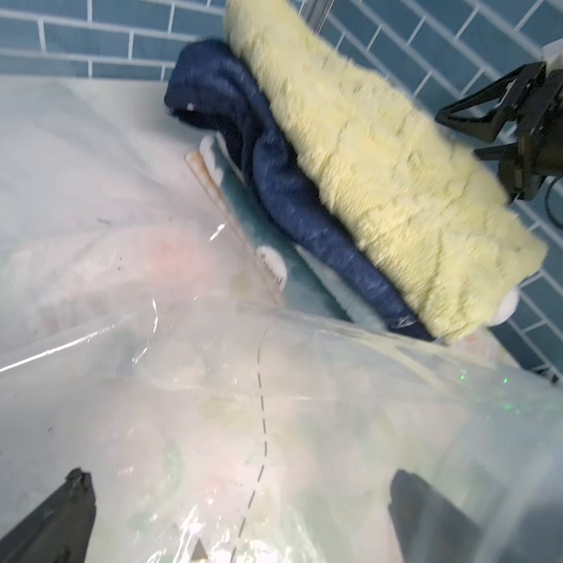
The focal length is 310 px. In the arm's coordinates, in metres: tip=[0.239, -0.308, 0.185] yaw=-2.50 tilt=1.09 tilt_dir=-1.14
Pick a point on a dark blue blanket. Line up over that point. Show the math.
Dark blue blanket: at (211, 80)
Where the gripper would land: (152, 501)
Error right in the picture ~ -0.013 m, ignoring height (the point only appears right of the landing spot because of the viewpoint)
Error up in the picture ~ 0.305 m
Picture right, in the arm's axes = (cos(yaw), sin(yaw)) = (cos(-2.50), sin(-2.50)) = (-0.801, -0.598)
Picture up, in the arm's axes = (-sin(yaw), cos(yaw)) = (0.598, -0.801)
Move = error right * picture right + error up * picture up = -0.013 * (-0.801, -0.598) + 0.305 * (0.598, -0.801) = (0.193, -0.237) m
Goal = tip + move = (0.239, -0.308) + (0.193, -0.237) = (0.432, -0.545) m
Distance to move = sqrt(0.193**2 + (-0.237)**2) = 0.306 m
Lined up already (within 0.02 m)? 0.306 >= 0.02, so no
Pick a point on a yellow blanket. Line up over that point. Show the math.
Yellow blanket: at (418, 202)
Where the gripper would land: (152, 501)
Error right in the picture ~ 0.167 m
Error up in the picture ~ 0.201 m
Picture right, in the arm's axes = (cos(yaw), sin(yaw)) = (cos(-2.50), sin(-2.50)) = (-0.801, -0.598)
Picture up, in the arm's axes = (-sin(yaw), cos(yaw)) = (0.598, -0.801)
Move = error right * picture right + error up * picture up = 0.167 * (-0.801, -0.598) + 0.201 * (0.598, -0.801) = (-0.014, -0.261) m
Goal = tip + move = (0.239, -0.308) + (-0.014, -0.261) = (0.225, -0.569) m
Distance to move = sqrt((-0.014)**2 + (-0.261)**2) = 0.261 m
Lined up already (within 0.02 m)? 0.261 >= 0.02, so no
